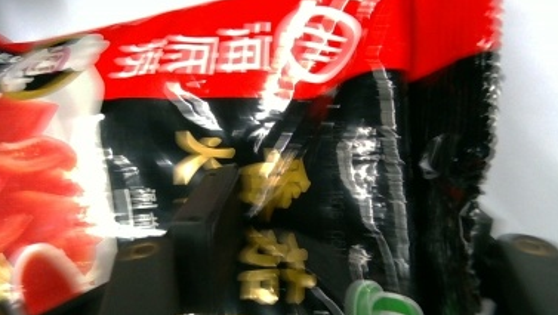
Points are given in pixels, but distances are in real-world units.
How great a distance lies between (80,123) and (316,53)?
2.97 inches

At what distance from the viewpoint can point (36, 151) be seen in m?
0.112

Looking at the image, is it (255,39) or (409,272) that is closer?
(409,272)

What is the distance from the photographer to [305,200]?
85 mm

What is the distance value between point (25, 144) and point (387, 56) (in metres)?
0.122

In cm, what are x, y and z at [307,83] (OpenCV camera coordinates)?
(0.9, -2.4, 10.5)

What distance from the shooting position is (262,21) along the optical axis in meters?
0.112

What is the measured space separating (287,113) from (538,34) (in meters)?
0.101

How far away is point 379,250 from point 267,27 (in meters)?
0.080

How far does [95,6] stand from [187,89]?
5.04 inches

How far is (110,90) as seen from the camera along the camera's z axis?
10.9 cm

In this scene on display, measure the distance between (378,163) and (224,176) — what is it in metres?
0.041

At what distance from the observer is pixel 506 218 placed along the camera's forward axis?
0.335 feet

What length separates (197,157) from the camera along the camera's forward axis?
90mm

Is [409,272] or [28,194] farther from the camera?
[28,194]

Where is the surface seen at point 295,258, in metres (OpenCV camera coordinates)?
(0.004, 0.026, 0.084)

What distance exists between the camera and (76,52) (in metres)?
0.119

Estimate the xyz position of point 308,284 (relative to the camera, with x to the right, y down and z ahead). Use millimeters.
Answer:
(8, 33, 82)

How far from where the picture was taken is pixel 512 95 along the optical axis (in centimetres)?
11.2

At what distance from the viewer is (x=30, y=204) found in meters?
0.110

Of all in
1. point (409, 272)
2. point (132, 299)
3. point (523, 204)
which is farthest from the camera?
point (523, 204)

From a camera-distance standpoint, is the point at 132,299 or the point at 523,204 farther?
the point at 523,204

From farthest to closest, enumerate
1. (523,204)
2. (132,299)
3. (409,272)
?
1. (523,204)
2. (409,272)
3. (132,299)
